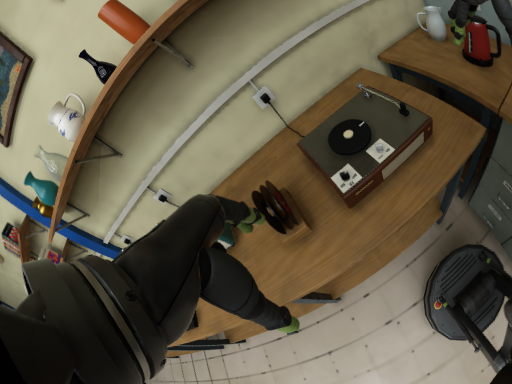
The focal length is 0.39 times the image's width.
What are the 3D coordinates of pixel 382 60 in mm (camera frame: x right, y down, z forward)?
(707, -735, 786)

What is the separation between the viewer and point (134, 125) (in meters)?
0.747

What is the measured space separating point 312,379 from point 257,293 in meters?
1.547

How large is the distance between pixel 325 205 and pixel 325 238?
114 millimetres

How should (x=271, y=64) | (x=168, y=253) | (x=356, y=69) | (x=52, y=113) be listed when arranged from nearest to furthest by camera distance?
(x=168, y=253)
(x=52, y=113)
(x=271, y=64)
(x=356, y=69)

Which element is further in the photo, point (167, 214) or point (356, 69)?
point (167, 214)

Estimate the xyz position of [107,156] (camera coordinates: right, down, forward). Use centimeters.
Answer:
(-66.9, -16.0, 71.6)

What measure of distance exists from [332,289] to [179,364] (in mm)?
2070

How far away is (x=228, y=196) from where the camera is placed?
989mm

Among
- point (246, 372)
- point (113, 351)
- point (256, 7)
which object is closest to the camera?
point (113, 351)

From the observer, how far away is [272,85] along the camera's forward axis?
81.9 centimetres

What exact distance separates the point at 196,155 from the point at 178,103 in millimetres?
280

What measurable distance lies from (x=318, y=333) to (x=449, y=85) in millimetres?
1632

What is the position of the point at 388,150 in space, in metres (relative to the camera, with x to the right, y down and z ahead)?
(0.377, -0.118, 0.473)

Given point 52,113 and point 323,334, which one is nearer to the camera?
point 52,113

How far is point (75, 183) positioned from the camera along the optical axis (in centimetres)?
79.2

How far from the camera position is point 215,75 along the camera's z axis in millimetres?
724

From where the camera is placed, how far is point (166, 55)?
1.985ft

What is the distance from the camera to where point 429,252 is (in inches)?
35.64

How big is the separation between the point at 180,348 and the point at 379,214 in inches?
64.58

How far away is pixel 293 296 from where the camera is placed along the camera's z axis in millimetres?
542

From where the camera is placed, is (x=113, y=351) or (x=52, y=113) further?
(x=52, y=113)

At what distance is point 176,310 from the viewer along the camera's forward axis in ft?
0.207
